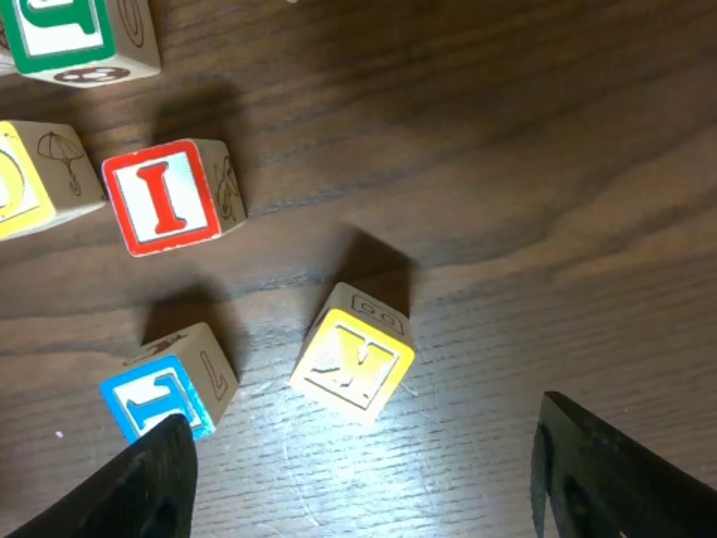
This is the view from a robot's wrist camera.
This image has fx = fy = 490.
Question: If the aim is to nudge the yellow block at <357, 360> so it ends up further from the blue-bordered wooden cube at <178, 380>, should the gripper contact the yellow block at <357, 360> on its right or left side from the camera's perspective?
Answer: left

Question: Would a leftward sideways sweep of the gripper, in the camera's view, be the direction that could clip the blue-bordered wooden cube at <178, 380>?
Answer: yes

